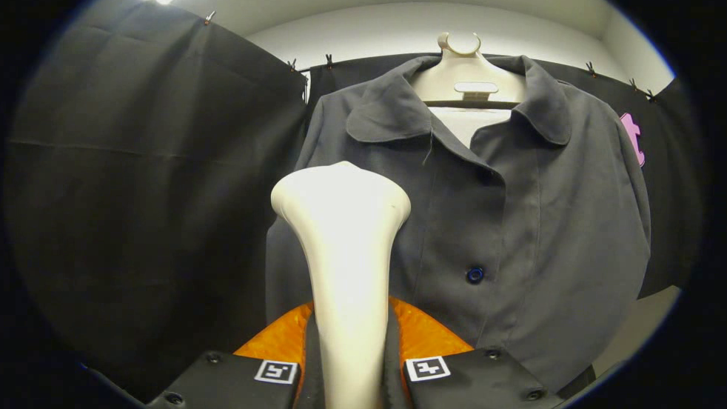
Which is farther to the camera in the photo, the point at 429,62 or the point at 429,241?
the point at 429,62

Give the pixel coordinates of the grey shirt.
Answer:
[525, 220]

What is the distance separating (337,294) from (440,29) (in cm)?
235.7

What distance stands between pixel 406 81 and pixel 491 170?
0.467ft

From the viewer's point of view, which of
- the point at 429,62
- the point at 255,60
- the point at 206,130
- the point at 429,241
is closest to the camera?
the point at 429,241

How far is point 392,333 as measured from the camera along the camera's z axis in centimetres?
9.9

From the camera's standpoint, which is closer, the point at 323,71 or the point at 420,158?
the point at 420,158

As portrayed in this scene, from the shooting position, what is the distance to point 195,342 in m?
0.469

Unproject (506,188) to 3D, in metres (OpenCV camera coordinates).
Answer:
(0.126, -0.015, 0.188)

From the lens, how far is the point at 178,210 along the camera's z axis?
0.493 meters

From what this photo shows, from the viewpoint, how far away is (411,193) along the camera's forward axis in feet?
0.715

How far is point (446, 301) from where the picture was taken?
7.34 inches

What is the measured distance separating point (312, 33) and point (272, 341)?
281.3cm

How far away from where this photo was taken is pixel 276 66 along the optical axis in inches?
36.94

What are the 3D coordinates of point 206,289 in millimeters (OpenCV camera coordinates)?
(-444, 282, 549)

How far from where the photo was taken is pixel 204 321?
518mm

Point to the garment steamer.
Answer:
[346, 279]

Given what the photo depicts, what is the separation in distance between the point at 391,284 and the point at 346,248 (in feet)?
0.358

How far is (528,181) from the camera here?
18.3 centimetres
